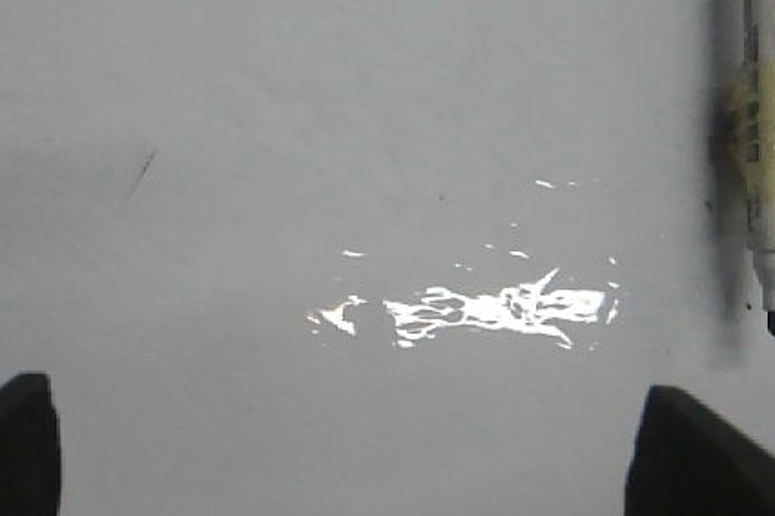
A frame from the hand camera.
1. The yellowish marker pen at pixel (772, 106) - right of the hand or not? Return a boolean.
True
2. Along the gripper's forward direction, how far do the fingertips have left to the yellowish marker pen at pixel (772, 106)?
Approximately 0.161 metres.
